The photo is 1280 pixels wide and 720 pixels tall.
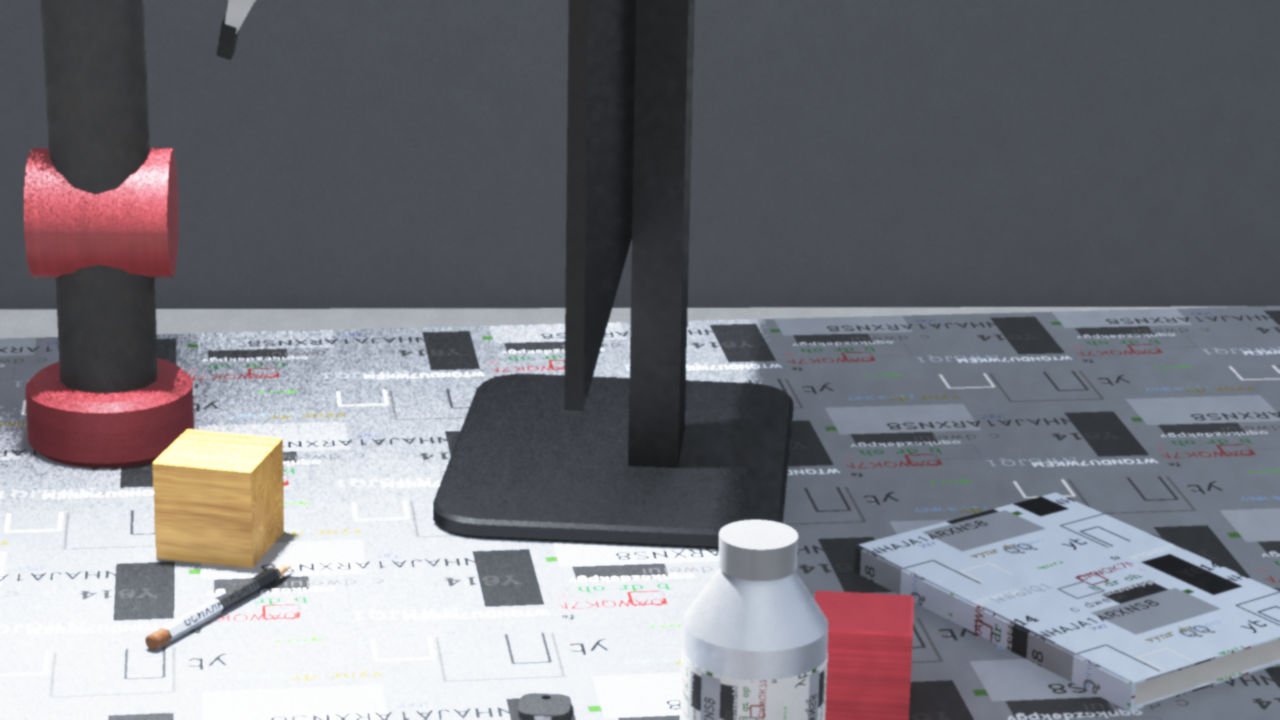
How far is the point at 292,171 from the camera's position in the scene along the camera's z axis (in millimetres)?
4073

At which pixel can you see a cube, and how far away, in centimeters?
(218,498), 146.4 centimeters

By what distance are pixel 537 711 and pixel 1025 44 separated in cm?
286.6

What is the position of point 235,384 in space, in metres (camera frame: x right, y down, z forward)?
(-0.220, 0.013, 1.718)

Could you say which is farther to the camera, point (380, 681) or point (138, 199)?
point (138, 199)

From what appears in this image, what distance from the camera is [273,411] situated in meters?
1.678

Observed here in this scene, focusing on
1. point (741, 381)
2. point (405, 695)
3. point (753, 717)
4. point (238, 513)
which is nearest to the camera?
point (753, 717)

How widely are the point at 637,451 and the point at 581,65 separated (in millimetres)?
347

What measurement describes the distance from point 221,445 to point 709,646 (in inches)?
14.76

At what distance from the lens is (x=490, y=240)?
162.19 inches

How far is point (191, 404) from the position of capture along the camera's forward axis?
5.312 feet

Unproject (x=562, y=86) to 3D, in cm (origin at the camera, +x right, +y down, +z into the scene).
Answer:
(-10.0, -35.2, 406.0)

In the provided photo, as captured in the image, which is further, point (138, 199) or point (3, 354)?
point (3, 354)

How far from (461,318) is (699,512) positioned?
8.532 feet

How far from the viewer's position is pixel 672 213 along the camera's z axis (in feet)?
5.043

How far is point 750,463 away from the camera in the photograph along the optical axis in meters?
1.587

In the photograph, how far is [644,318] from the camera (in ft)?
5.103

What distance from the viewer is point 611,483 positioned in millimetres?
1557

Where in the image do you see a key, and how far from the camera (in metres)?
[544,706], 1.326 metres
